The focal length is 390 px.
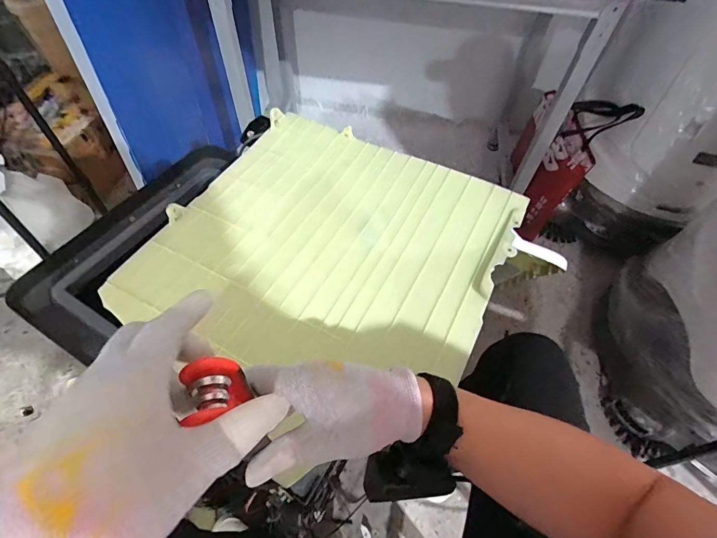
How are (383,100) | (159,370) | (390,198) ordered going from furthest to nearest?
1. (383,100)
2. (390,198)
3. (159,370)

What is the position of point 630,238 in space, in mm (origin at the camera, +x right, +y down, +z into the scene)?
(871, -97, 1244)

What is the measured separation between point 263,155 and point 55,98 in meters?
1.213

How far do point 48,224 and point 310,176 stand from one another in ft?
2.325

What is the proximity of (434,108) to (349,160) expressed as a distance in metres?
1.362

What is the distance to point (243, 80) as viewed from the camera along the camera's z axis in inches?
42.00

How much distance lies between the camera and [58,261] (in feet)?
1.605

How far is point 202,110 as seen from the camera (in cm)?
125.8

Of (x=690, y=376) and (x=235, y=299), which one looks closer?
(x=235, y=299)

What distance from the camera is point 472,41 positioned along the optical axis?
142.0 cm

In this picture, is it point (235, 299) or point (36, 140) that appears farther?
point (36, 140)

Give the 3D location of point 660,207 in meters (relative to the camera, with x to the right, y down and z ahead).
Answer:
(0.928, -0.188, 1.195)

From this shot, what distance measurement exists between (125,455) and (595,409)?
4.091 feet

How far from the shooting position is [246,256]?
47.6 centimetres

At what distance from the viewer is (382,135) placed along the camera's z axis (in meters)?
1.726

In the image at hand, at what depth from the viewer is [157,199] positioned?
569 mm

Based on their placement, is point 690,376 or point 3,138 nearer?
point 690,376

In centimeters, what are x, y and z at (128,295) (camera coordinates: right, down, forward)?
(-26.4, 3.0, 44.6)

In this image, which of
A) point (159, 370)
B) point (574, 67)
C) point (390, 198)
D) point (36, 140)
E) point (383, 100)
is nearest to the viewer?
point (159, 370)

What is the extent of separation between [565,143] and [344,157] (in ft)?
2.797

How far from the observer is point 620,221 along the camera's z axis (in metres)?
1.239

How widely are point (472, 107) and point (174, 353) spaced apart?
1675 millimetres

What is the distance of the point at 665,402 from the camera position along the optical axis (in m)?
0.883
